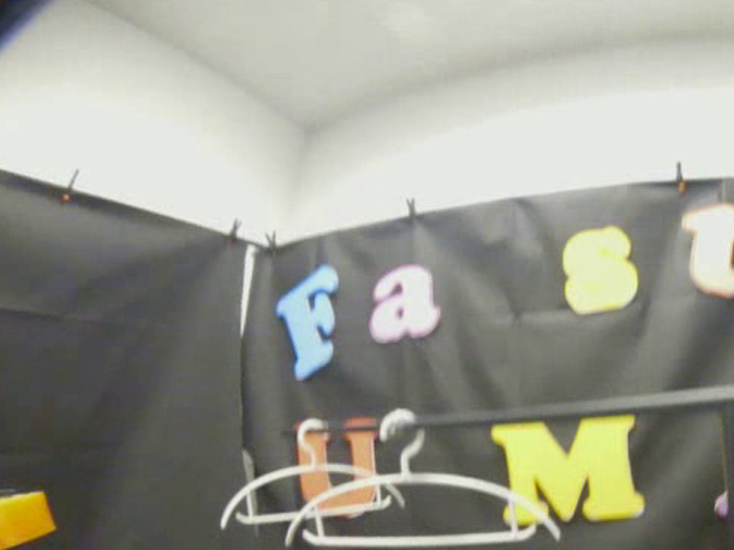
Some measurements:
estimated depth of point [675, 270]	1.00 m
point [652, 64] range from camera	1.65 m
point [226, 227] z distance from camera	1.49 m
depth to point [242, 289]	1.36 m
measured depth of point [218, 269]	1.41 m
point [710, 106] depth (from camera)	1.43 m
